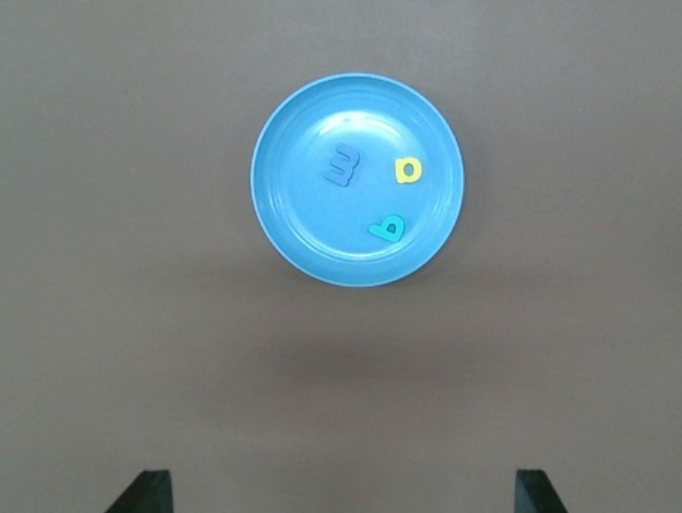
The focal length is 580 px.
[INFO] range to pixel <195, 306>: 60.1 cm
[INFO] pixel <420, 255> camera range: 55.2 cm
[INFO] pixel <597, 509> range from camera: 61.2 cm
